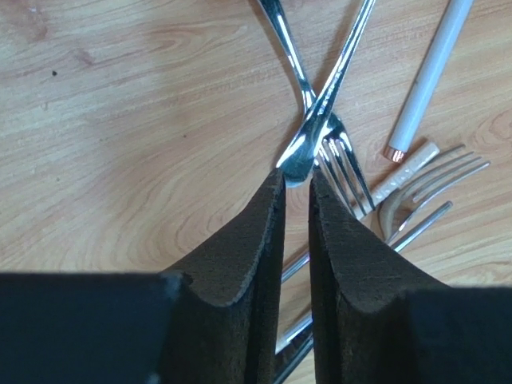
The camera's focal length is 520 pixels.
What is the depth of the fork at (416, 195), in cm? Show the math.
Real size ≈ 6.3 cm
Edge pixels: (380, 224), (474, 152)
Size in pixels = sqrt((474 - 380)^2 + (224 - 152)^2) = 118 px
Distance = focal length * real size / size in pixels = 520 * 6.3 / 118 = 27.8 cm
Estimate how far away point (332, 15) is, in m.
0.24
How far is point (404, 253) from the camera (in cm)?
27.9
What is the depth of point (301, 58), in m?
0.24
